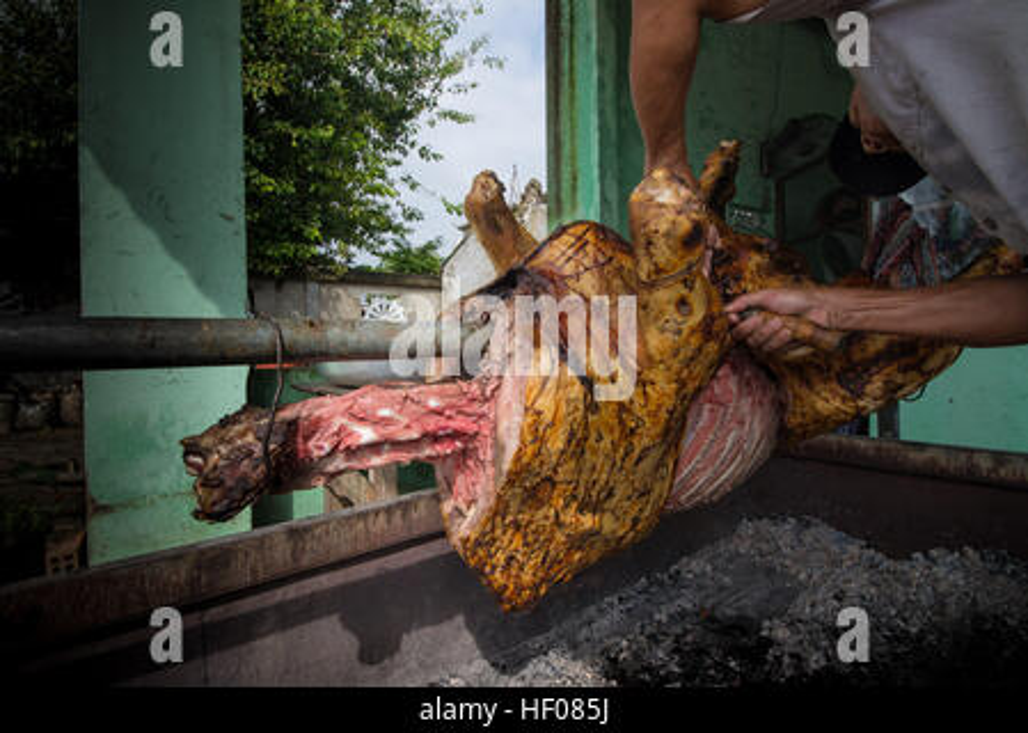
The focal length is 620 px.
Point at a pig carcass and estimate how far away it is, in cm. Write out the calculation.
Position in the image: (582, 404)
Edge pixels: (198, 500), (1015, 266)
Size in pixels = √((1015 - 198)² + (500 - 266)²) = 850 px
True size ≈ 140.0 cm
Depth = focal length × true size / size in pixels = 620 × 140.0 / 850 = 102.1 cm
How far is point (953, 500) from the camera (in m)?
1.36
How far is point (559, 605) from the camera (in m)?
1.26
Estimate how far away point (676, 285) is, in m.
1.04
